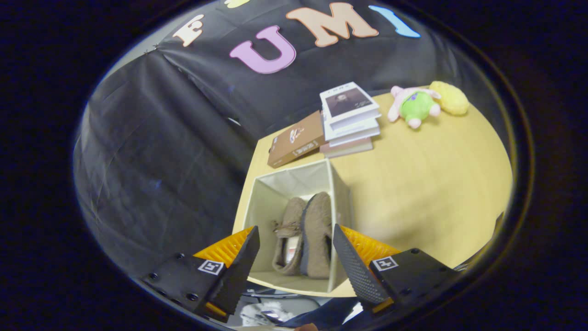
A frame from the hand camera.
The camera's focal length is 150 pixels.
the table @ (427, 183)-to-brown book @ (294, 142) depth gap: 30.2 cm
the open storage box @ (271, 192)-to-spot at pixel (172, 159) depth gap: 11.0 cm
the plush toy @ (415, 108)-to-spot at pixel (238, 131) depth gap: 64.8 cm
the spot at pixel (297, 216)-to-spot at pixel (306, 58) depth gap: 22.2 cm
the spot at pixel (378, 167)-to-spot at pixel (296, 165) depth gap: 18.6 cm
